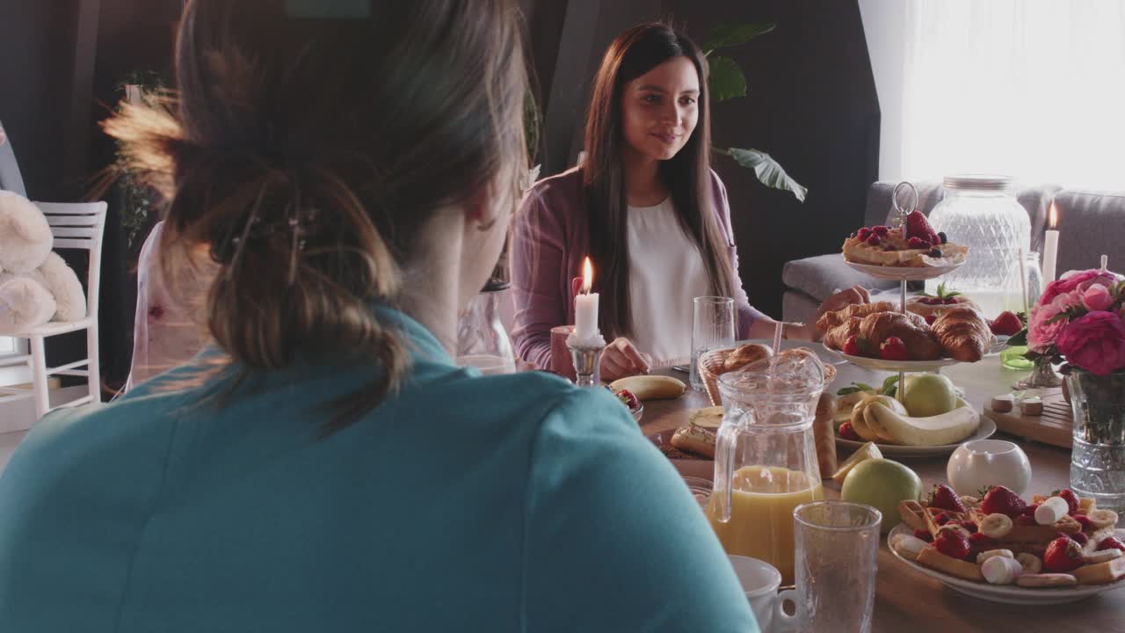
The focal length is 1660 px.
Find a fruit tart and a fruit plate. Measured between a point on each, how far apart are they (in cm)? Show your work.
Fruit tart: at (903, 245), depth ≈ 270.2 cm
Fruit plate: at (923, 449), depth ≈ 213.3 cm
Gap across the image ≈ 30.0 cm
Depth gap = 270.2 − 213.3 = 56.9 cm
Total distance = √(gap across the image² + depth gap²) = √(30.0² + 56.9²) = 64.3 cm
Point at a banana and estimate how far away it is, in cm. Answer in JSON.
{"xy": [926, 425], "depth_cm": 217.2}
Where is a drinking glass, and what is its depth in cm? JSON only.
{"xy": [834, 568], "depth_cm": 163.4}
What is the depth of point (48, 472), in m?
1.308
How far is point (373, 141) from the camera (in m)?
1.289
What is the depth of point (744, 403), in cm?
176.5
